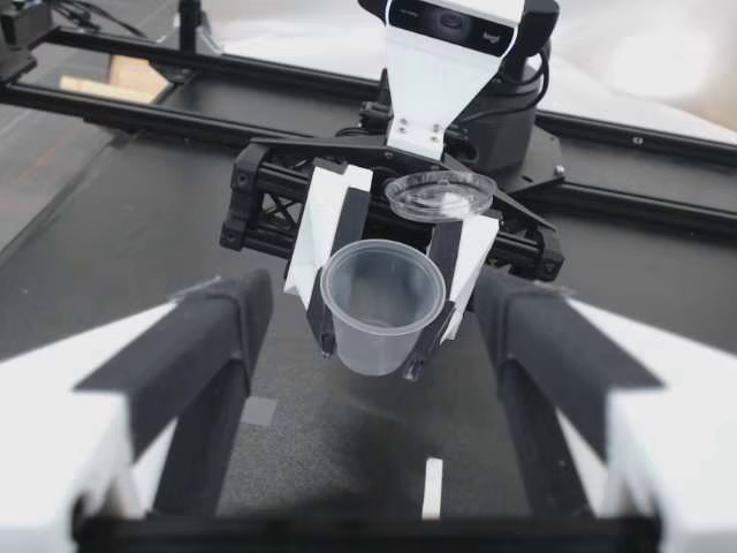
How far back from the lens is the point at x=263, y=160?

33.0 cm

Estimate the camera's range to the point at x=682, y=228.

68.5 cm

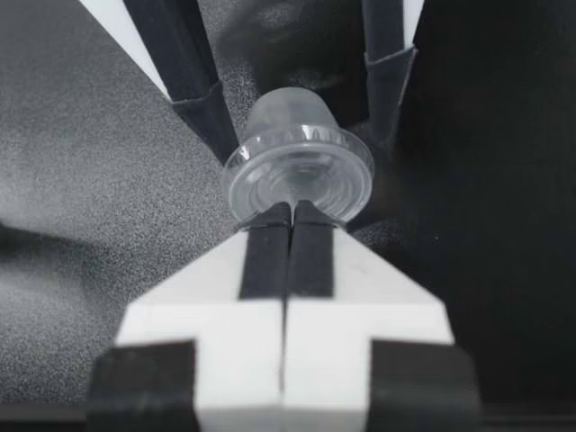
How far back from the lens is the point at x=224, y=213?

20.2 cm

Estimate the camera's range to the point at x=213, y=158.

20.9 cm

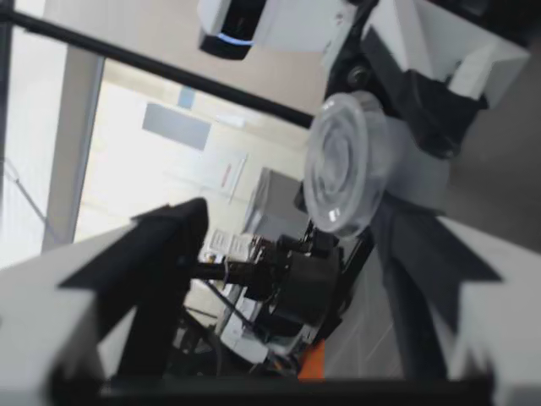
How far back from the lens is the point at x=166, y=159?

277.2 cm

Estimate the camera's range to the point at x=13, y=54.

252.5 cm

